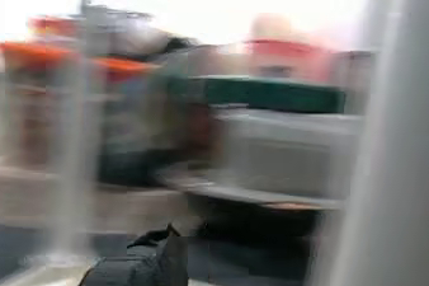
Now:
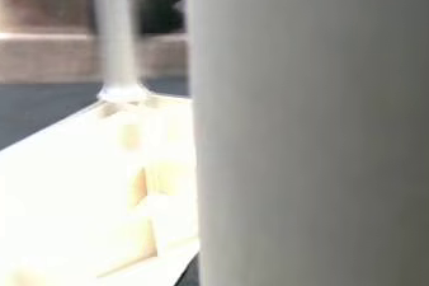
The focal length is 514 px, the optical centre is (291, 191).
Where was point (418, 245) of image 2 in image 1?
out of view
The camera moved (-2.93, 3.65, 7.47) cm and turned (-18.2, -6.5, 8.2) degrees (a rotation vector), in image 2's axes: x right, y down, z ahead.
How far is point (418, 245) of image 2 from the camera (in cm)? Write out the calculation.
In image 1: out of view, so can't triangulate
Depth by eye ≈ 4.6 cm
